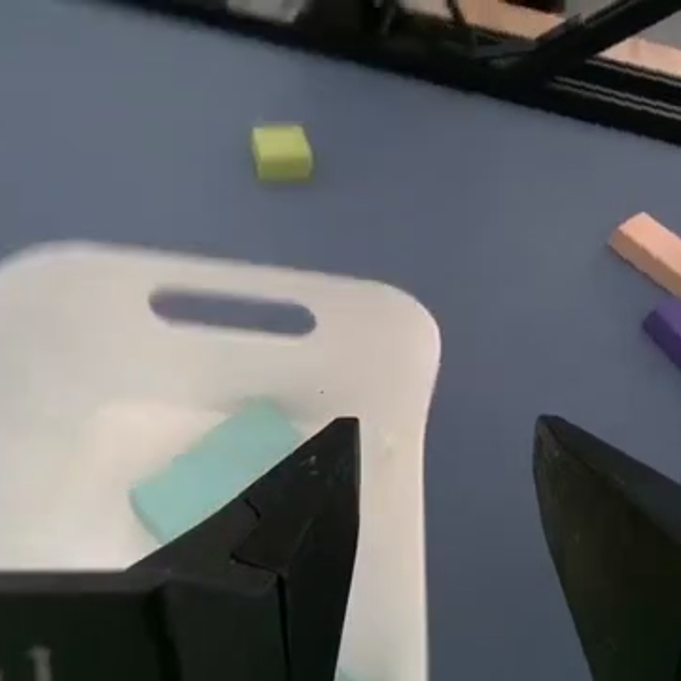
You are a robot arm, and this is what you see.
- Where along the depth axis is the yellow-green cube, counting from the camera? Roughly is fine.
- The distance from the camera to the yellow-green cube is 14 inches.
- Is the yellow-green cube's width bigger than 0.86 inches?
- Yes.
